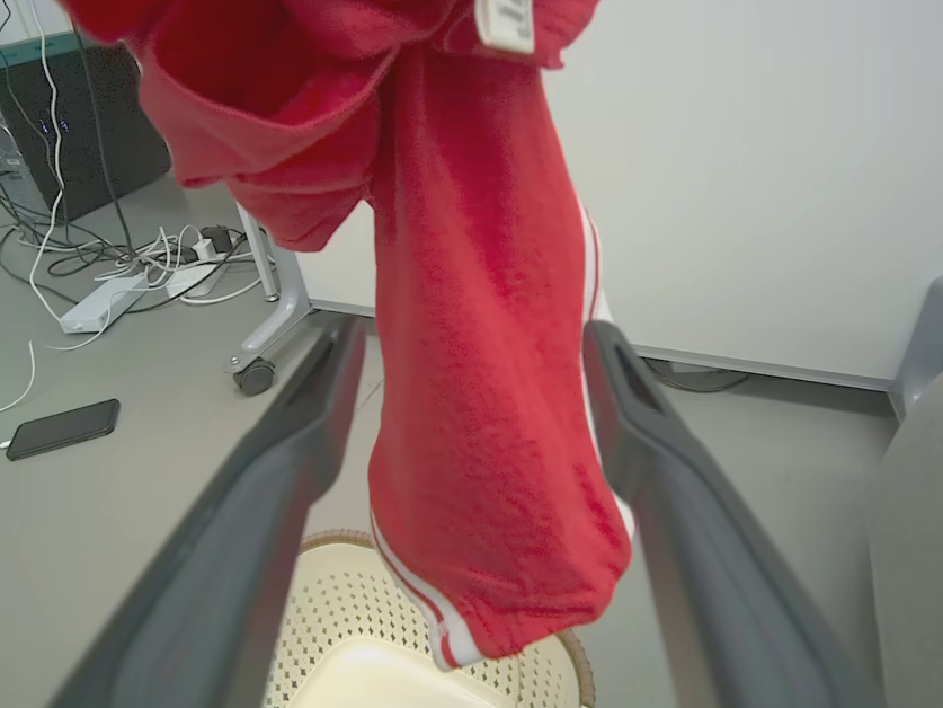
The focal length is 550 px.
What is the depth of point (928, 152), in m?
0.554
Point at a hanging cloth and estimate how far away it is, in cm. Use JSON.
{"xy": [482, 355], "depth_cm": 13.3}
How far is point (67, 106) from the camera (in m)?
1.578
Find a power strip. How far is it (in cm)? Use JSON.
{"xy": [100, 298], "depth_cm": 121.2}
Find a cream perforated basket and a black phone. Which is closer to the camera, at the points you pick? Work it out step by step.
Cream perforated basket: pixel (347, 602), depth ≈ 52.3 cm
Black phone: pixel (63, 430), depth ≈ 87.4 cm
Depths: 52.3 < 87.4
Closer: cream perforated basket
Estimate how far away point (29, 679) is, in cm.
54.9
